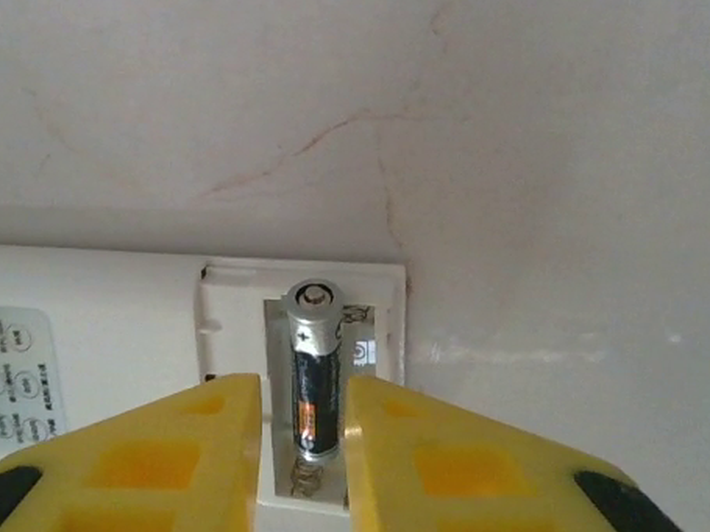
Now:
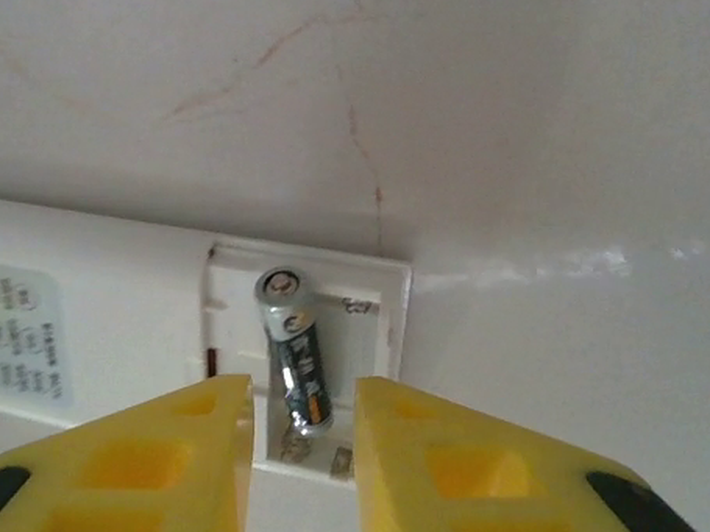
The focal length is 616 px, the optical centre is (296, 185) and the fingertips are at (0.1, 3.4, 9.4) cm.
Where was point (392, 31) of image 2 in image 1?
[433, 132]
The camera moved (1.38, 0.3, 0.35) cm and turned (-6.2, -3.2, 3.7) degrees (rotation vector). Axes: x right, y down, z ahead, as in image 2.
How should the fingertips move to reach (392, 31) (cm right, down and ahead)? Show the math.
In image 1: (433, 132)
Lens distortion: small
Corrected for the turn = (433, 132) rotated by (6.2, 3.2, -3.7) degrees = (466, 53)
Disparity in x = 466 - 392 = 74 px
Pixels from centre = 466 - 296 = 170 px
Depth = (focal length × move right - pixels from centre × move ahead) / disparity = (616 × 1.38 - 170 × 0.35) / 74 = (850.08 - 59.5) / 74 = 790.58 / 74 = 10.7 cm
Right of the camera = (x - centre x) × depth / focal length = (392 - 296) × 10.7 / 616 = 1.7 cm
Down from the camera = (y - centre y) × depth / focal length = (31 - 185) × 10.7 / 616 = -2.7 cm
Offset = (right, down, depth) - fingertips = (1.7, -2.7, 10.7) - (0.1, 3.4, 9.4) = (1.6, -6.1, 1.3) cm
Is that point where the fingertips would close? no
